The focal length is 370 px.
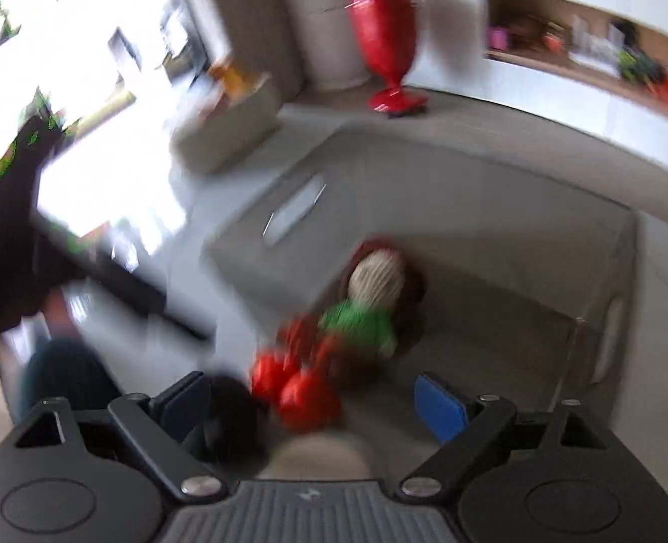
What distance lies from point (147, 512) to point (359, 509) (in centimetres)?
3.4

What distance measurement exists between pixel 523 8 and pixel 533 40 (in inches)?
6.45

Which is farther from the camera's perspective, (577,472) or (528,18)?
(528,18)

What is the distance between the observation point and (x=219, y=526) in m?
0.045

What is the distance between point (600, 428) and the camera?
0.210ft

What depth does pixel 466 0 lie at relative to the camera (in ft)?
3.983

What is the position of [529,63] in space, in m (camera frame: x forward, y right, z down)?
(1.232, 0.819, -0.873)

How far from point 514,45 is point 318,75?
1.059 meters

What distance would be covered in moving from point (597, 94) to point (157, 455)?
66.92 inches

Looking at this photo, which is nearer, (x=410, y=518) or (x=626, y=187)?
(x=410, y=518)

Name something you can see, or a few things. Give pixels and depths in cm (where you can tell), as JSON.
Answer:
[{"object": "grey box", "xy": [460, 191]}, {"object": "shelf", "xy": [587, 73], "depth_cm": 107.6}, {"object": "doll", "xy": [359, 322]}, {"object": "dark plush", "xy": [234, 417]}, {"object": "red vase", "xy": [385, 45], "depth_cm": 131.5}]

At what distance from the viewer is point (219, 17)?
4.680 ft

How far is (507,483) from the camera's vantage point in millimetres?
53

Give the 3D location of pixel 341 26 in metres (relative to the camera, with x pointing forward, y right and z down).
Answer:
(1.635, 0.056, -1.265)

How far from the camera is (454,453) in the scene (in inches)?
2.53

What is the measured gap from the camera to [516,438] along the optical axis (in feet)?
0.243

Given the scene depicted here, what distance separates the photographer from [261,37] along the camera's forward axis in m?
1.646

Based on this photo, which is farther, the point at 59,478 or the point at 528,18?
the point at 528,18
